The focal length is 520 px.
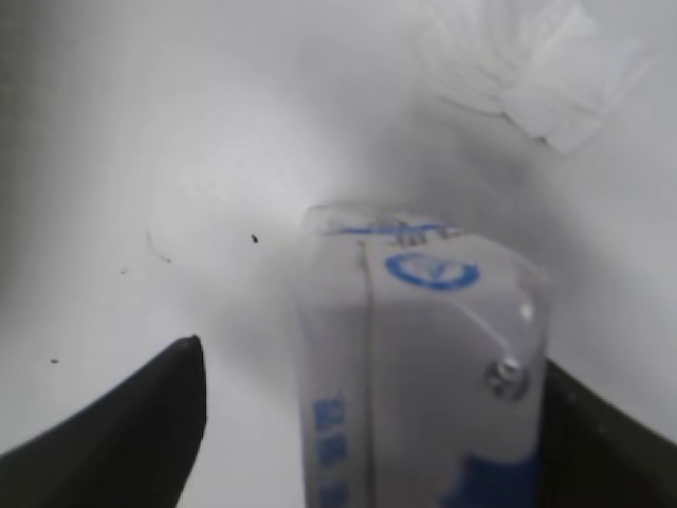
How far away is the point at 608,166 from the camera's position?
172mm

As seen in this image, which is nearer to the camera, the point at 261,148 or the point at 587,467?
the point at 587,467

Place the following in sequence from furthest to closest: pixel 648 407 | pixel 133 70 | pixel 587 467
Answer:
pixel 648 407 > pixel 133 70 > pixel 587 467

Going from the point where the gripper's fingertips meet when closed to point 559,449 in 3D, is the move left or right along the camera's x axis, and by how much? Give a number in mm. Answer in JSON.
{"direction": "right", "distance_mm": 35}

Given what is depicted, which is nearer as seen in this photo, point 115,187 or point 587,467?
point 587,467

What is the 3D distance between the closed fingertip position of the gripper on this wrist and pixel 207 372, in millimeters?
79

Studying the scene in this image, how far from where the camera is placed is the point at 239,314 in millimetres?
177

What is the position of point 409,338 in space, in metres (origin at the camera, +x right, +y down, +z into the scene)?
(0.010, 0.015, 0.080)

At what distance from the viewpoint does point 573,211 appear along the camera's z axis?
0.572 ft

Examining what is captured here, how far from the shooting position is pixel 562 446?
88 mm

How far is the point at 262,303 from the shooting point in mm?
177

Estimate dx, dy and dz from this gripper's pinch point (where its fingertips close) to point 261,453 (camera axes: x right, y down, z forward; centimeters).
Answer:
(-3.1, 4.3, 6.5)

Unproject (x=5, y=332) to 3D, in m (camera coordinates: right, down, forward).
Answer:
(-0.114, 0.032, 0.177)

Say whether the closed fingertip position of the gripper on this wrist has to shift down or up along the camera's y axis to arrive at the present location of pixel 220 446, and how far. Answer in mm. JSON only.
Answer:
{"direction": "down", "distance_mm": 41}

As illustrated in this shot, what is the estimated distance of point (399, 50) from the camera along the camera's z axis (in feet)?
0.543

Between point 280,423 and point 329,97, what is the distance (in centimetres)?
11.3

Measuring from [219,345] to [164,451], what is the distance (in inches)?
3.22

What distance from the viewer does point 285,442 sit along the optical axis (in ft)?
0.606

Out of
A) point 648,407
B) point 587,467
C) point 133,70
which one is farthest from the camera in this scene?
point 648,407

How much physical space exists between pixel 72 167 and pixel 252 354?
8.5 centimetres

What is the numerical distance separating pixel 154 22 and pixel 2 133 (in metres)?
0.061

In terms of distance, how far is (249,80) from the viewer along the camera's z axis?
0.166m

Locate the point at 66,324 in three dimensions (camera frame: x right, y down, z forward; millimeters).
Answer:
(-93, 29, 177)

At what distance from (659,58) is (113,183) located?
7.09 inches

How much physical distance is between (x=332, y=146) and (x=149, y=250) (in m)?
0.070

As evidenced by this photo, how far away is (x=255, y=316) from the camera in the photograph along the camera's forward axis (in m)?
0.177
